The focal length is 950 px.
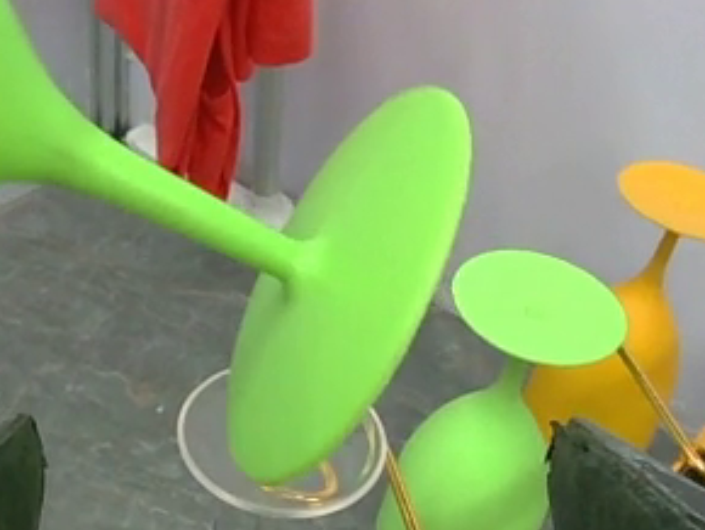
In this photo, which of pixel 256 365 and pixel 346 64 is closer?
pixel 256 365

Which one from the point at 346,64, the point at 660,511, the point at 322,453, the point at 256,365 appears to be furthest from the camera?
the point at 346,64

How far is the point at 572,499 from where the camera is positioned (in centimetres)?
13.6

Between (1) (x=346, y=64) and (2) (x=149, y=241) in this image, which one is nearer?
(1) (x=346, y=64)

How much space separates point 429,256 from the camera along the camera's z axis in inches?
5.35

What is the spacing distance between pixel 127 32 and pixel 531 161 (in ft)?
1.12

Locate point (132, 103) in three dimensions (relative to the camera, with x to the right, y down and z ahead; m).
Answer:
(-0.238, -0.173, 1.027)

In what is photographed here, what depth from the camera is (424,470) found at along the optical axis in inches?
17.72

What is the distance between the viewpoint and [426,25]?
0.76 metres

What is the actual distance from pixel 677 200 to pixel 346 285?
390mm

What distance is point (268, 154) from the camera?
85.8cm

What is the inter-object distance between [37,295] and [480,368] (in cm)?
38.1

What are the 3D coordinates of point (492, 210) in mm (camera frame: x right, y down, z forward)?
(114, -44, 796)

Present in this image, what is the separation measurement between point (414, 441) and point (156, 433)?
29.0 centimetres

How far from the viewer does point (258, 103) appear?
0.82m

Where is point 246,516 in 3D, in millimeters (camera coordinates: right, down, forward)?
(-74, 175, 648)

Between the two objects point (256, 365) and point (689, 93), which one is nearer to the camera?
point (256, 365)

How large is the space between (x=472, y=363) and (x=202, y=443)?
529 mm

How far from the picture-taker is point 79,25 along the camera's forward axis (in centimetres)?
96.5

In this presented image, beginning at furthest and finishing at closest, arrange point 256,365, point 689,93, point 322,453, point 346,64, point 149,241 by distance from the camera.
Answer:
1. point 149,241
2. point 346,64
3. point 689,93
4. point 256,365
5. point 322,453

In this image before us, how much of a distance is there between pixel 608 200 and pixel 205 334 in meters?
0.34

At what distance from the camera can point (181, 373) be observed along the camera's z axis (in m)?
0.75

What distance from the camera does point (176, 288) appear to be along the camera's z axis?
82.8 centimetres
